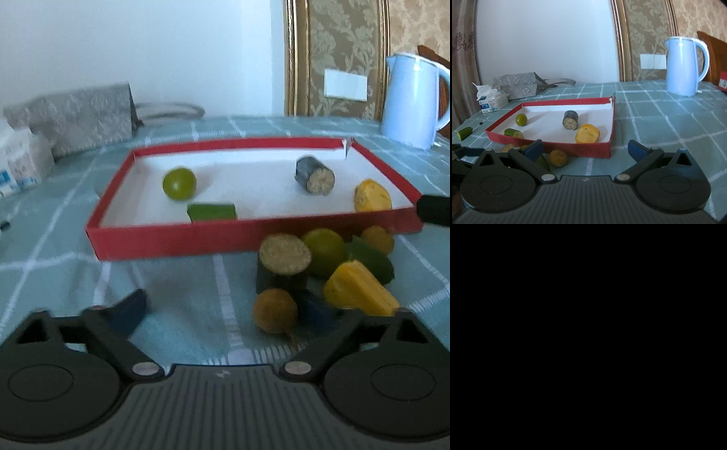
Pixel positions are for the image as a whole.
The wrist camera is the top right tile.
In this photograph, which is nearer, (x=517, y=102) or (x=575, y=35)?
(x=517, y=102)

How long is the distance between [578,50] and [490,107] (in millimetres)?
616

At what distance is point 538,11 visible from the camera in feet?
2.202

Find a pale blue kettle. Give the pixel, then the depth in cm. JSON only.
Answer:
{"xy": [684, 67], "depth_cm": 36.8}

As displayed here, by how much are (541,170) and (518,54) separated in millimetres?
1006

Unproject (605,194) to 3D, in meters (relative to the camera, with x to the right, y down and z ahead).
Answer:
(0.008, 0.036, 0.045)

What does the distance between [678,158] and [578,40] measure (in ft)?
2.739

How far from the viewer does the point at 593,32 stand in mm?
708

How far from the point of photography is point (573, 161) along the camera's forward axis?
0.205 m

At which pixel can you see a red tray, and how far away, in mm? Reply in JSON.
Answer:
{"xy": [572, 149], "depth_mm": 204}

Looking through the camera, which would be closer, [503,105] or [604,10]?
[503,105]

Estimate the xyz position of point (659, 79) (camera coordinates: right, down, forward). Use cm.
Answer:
(44.9, -17.8, 67.3)

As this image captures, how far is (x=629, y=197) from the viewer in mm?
42

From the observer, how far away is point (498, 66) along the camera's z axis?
2.864 feet

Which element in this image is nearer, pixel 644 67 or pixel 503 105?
pixel 503 105

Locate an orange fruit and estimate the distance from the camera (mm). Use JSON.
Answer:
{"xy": [558, 158], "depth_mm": 188}

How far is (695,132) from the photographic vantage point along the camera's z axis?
0.207 m

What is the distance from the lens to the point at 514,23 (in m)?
0.715

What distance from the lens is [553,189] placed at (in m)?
0.048

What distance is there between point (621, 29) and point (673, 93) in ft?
1.448
